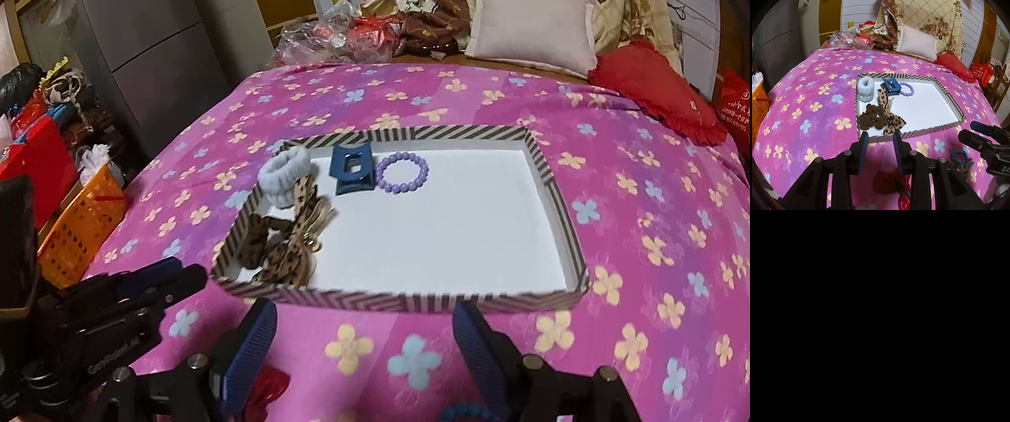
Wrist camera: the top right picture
Q: For a two-finger grasp, how wide is the pale blue fluffy scrunchie at column 865, row 90?
a) 74 mm
b) 45 mm
A: b
Q: I'm wondering how far the pale blue fluffy scrunchie at column 865, row 90 is from the striped-rim tray at column 937, row 103.
a) 102 mm
b) 399 mm
c) 160 mm
d) 253 mm
A: d
Q: How far does the leopard bow at column 892, row 122 lie from the point of view of this shot?
a) 200 mm
b) 100 mm
A: a
Q: From the camera's point of view, which is nearer: the pale blue fluffy scrunchie at column 865, row 90 or the brown scrunchie at column 872, row 119?
a) the brown scrunchie
b) the pale blue fluffy scrunchie
A: a
Q: Of the red bow at column 889, row 182 and the red cushion at column 955, row 66, which has the smaller depth?
a) the red bow
b) the red cushion
A: a
